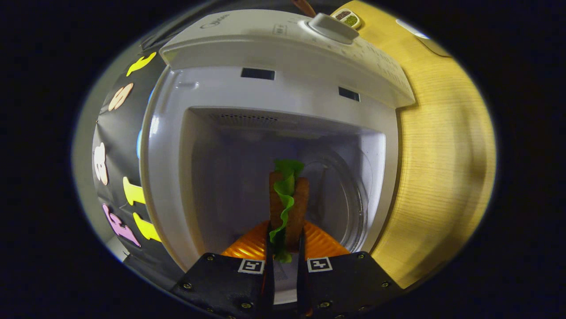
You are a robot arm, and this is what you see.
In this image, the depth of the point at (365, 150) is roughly 14.6 cm.
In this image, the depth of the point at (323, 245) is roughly 8.3 cm.
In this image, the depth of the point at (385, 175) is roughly 12.6 cm.
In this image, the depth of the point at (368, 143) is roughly 13.9 cm.
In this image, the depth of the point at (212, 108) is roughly 6.8 cm.
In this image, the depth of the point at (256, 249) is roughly 8.0 cm.
